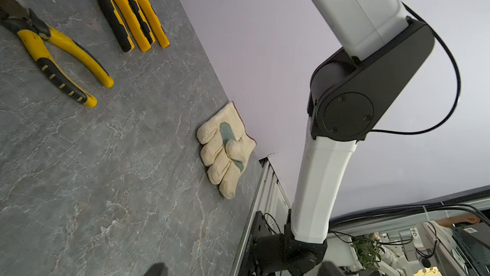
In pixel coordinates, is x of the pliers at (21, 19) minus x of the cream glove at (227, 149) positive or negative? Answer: negative
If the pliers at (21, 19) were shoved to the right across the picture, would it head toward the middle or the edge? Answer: the middle
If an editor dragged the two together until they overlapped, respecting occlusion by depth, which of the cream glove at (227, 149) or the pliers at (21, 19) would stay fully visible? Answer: the pliers
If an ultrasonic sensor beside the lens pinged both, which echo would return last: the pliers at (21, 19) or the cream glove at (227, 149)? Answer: the cream glove
